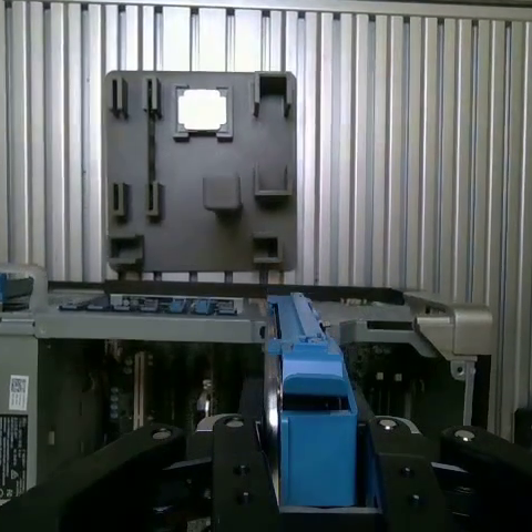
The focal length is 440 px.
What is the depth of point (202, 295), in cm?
47.7
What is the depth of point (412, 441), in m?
0.110
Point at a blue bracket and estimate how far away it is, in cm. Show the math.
Location: (318, 412)
Endpoints: (283, 403), (354, 396)
Size in the image = sqrt((354 - 283)**2 + (403 - 396)**2) = 71 px
True size ~ 2.0 cm
Distance from the camera = focal length * true size / size in the image = 440 * 2.0 / 71 = 12.4 cm
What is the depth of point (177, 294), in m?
0.474
